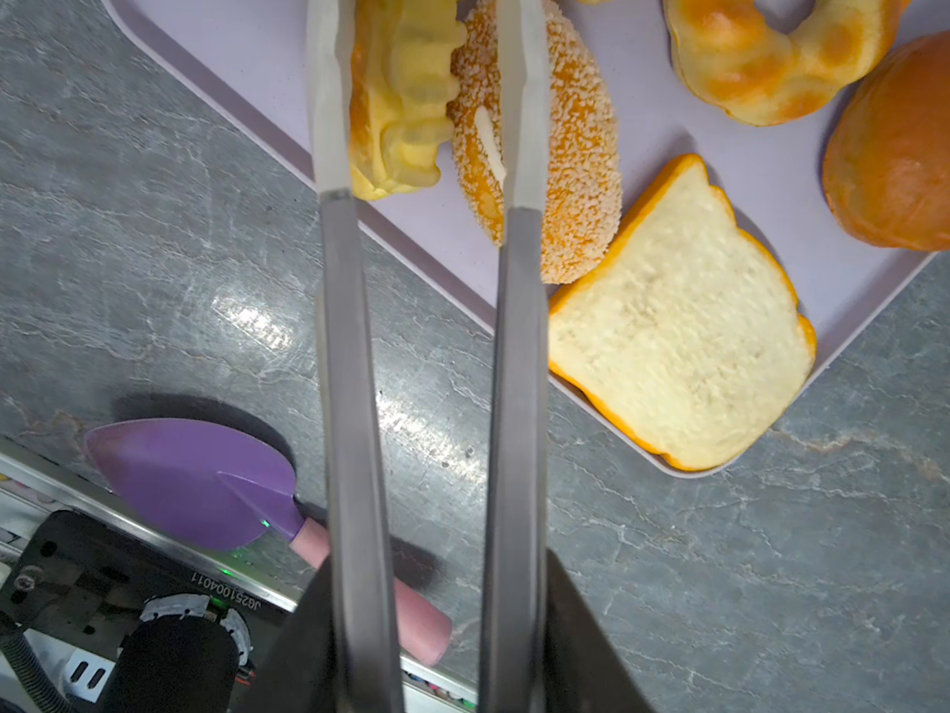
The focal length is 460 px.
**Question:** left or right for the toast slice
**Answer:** right

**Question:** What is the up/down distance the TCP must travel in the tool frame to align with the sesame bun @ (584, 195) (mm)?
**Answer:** 48 up

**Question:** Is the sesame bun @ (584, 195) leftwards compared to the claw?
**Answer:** no

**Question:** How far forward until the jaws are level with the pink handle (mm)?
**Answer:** 95

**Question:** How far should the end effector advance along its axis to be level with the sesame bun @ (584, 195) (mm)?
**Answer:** 112

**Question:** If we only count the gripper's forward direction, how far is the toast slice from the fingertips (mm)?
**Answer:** 139

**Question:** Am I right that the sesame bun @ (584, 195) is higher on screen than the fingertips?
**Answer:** yes

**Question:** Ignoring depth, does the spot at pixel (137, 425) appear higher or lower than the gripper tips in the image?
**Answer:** higher

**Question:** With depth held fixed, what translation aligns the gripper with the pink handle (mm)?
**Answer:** 1 to the left and 167 down

